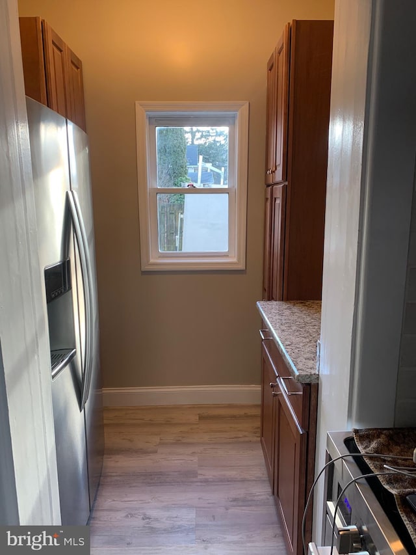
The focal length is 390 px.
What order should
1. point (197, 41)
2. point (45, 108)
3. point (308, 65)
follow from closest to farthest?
point (45, 108), point (308, 65), point (197, 41)

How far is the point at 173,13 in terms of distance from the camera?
8.43ft

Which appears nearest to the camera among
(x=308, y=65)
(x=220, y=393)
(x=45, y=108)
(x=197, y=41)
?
(x=45, y=108)

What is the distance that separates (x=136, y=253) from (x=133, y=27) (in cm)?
149

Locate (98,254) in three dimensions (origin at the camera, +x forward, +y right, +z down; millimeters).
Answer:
(2840, -793, -169)

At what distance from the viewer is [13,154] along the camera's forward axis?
1.07m

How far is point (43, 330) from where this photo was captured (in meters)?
1.27

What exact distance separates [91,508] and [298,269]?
165cm

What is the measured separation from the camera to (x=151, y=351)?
9.83 feet

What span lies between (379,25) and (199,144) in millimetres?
2064

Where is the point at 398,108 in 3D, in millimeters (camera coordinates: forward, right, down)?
(896, 436, -385)

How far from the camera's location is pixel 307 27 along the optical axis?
191cm

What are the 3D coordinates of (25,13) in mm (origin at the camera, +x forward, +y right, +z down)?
(2525, -1178, -1695)

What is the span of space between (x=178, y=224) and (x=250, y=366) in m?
1.22

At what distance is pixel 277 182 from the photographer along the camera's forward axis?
2297 mm

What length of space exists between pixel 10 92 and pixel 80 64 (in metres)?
1.79

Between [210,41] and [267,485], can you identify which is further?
[210,41]

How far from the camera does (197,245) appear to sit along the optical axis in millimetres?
2969

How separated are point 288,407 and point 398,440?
0.61 meters

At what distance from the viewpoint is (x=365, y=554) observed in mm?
782

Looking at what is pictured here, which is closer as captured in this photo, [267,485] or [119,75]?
[267,485]

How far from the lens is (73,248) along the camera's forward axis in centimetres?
167

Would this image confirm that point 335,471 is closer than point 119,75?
Yes
